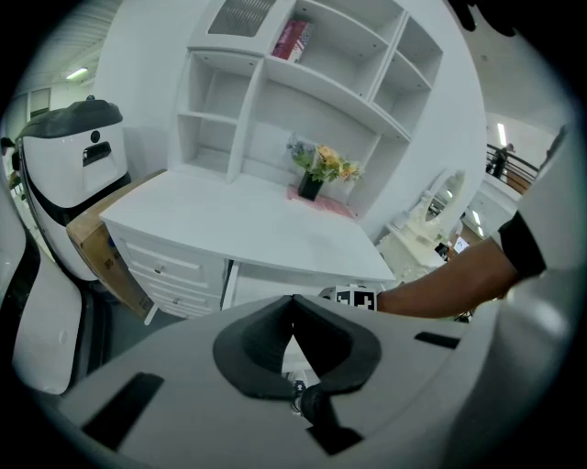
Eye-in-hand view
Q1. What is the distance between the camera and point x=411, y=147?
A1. 19.1 inches

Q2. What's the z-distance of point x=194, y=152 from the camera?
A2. 23.4 inches

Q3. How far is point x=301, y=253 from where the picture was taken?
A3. 15.3 inches

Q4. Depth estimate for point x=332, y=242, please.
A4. 19.6 inches

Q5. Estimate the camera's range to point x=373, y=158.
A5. 28.0 inches

